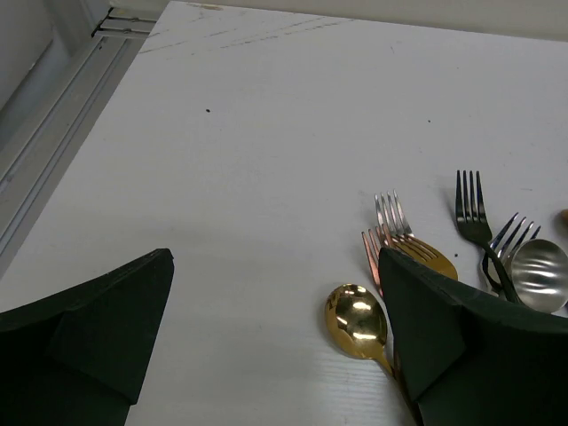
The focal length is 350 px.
Q: Tell me the distance between the camera and the spot at (493, 238). Use m. Reply in plain English.
A: The spot at (493, 238) sits about 0.271 m away.
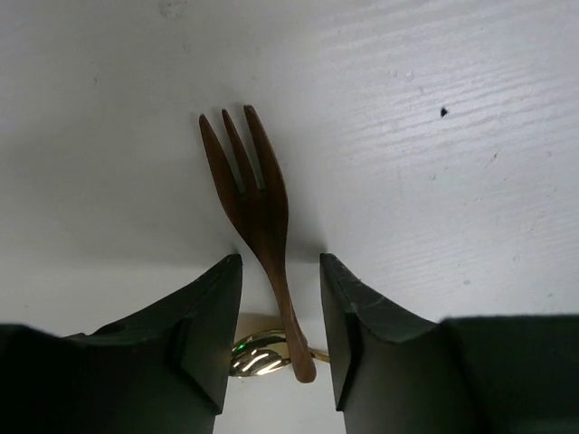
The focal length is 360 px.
Q: Tell me the distance between the camera and the spot at (495, 151). Use m. Reply in plain English.
A: The spot at (495, 151) sits about 0.123 m away.
